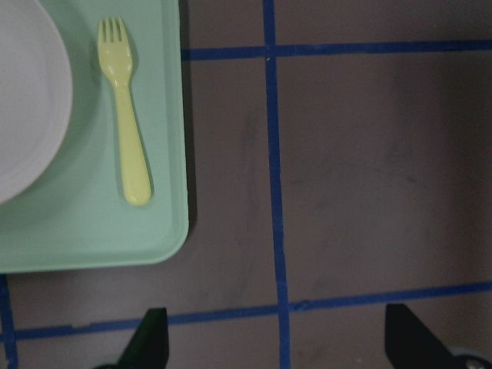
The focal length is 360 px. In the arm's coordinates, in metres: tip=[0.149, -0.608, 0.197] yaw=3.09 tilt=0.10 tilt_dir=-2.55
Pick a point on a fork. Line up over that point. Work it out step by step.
Fork: pixel (113, 45)
Where the gripper would land: (246, 239)
Error right in the image ≈ -0.110 m
Error up in the image ≈ 0.172 m
Image right, in the arm's axes = (cos(yaw), sin(yaw)) = (cos(3.09), sin(3.09)) = (-0.999, 0.052)
Image up, in the arm's axes = (-sin(yaw), cos(yaw)) = (-0.052, -0.999)
Move = error right · image right + error up · image up = -0.110 · (-0.999, 0.052) + 0.172 · (-0.052, -0.999) = (0.101, -0.178) m
New position = tip + move = (0.149, -0.608) + (0.101, -0.178) = (0.250, -0.786) m
Length of the move = √(0.101² + (-0.178)²) = 0.205 m
Lined up before moving (within 0.02 m)? 0.205 ≥ 0.02, so no
